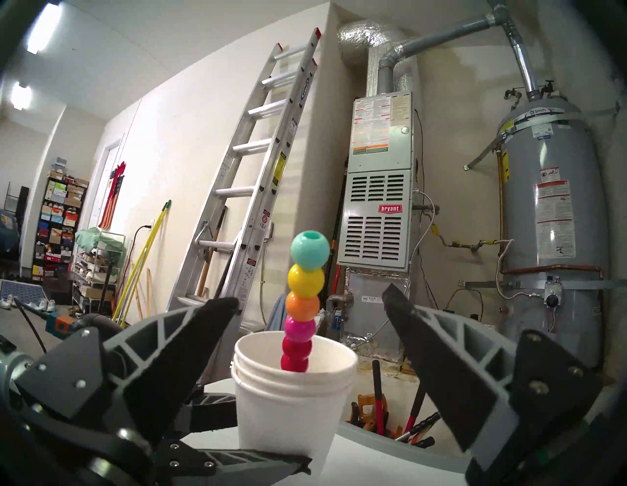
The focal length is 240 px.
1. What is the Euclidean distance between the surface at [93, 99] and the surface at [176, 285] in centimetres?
Roughly 421 centimeters in a straight line.
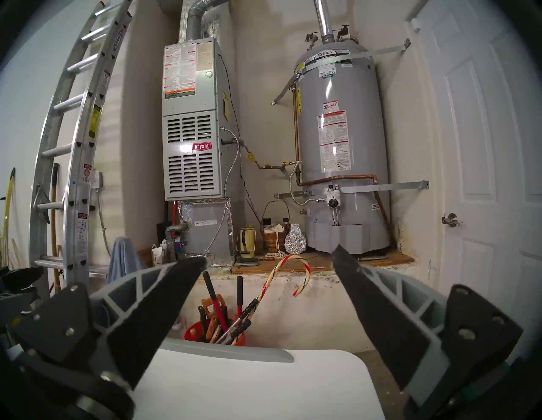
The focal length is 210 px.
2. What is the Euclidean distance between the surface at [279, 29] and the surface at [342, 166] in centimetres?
Roughly 170 centimeters in a straight line.
